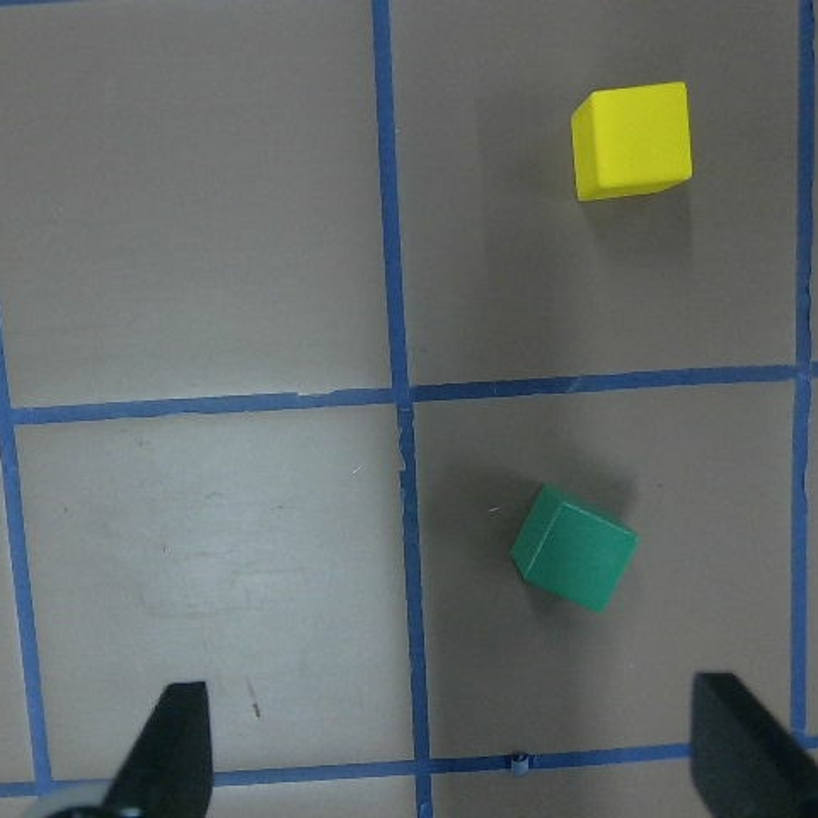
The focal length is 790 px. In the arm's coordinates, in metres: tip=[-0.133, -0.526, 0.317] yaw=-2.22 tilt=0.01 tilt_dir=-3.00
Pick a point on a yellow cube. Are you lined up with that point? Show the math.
Yellow cube: pixel (629, 132)
Spot straight below the gripper: (400, 447)
Error right in the picture ≈ 0.120 m
Error up in the picture ≈ 0.173 m
Picture right, in the arm's axes = (cos(yaw), sin(yaw)) = (cos(-2.22), sin(-2.22)) = (-0.605, -0.797)
Picture up, in the arm's axes = (-sin(yaw), cos(yaw)) = (0.797, -0.605)
Move = error right · picture right + error up · picture up = 0.120 · (-0.605, -0.797) + 0.173 · (0.797, -0.605) = (0.065, -0.200) m
Target = tip + move = (-0.133, -0.526) + (0.065, -0.200) = (-0.068, -0.726) m
Length of the move = √(0.065² + (-0.200)²) = 0.210 m
Lined up (within 0.02 m)? 0.210 ≥ 0.02, so no
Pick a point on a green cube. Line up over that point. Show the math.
Green cube: pixel (573, 553)
Spot straight below the gripper: (400, 447)
Error right in the picture ≈ 0.093 m
Error up in the picture ≈ -0.053 m
Picture right, in the arm's axes = (cos(yaw), sin(yaw)) = (cos(-2.22), sin(-2.22)) = (-0.605, -0.797)
Picture up, in the arm's axes = (-sin(yaw), cos(yaw)) = (0.797, -0.605)
Move = error right · picture right + error up · picture up = 0.093 · (-0.605, -0.797) + (-0.053) · (0.797, -0.605) = (-0.099, -0.042) m
Target = tip + move = (-0.133, -0.526) + (-0.099, -0.042) = (-0.232, -0.568) m
Length of the move = √((-0.099)² + (-0.042)²) = 0.108 m
Lined up before moving (within 0.02 m)? 0.108 ≥ 0.02, so no
